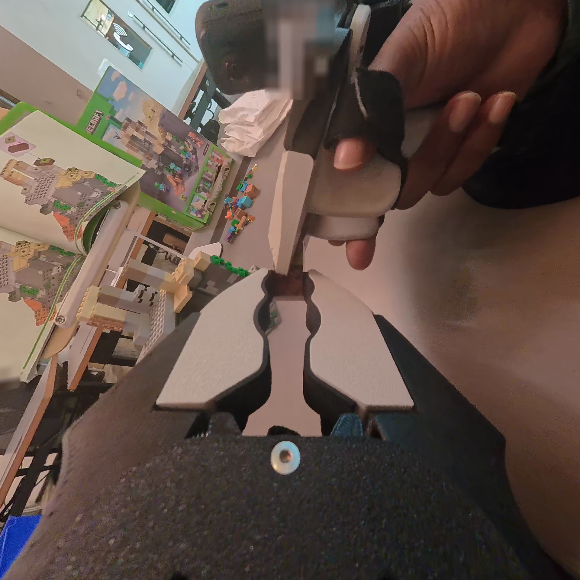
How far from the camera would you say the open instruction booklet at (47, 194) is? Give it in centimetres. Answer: 34.0 cm
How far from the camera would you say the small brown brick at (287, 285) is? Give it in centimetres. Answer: 13.6 cm
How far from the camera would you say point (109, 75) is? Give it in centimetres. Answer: 45.4 cm
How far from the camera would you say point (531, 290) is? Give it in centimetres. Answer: 14.2 cm
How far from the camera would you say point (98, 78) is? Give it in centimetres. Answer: 358.9 cm
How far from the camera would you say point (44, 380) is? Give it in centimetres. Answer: 150.7 cm
